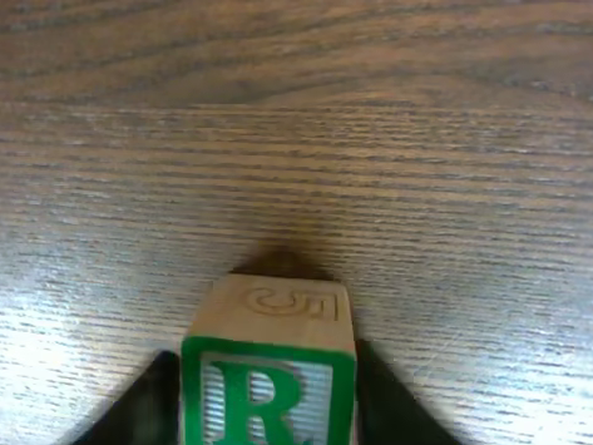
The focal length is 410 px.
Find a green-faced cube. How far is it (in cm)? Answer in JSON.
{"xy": [268, 377], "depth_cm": 6.9}
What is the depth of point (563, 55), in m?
0.078
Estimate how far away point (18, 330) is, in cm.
11.6
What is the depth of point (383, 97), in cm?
8.5
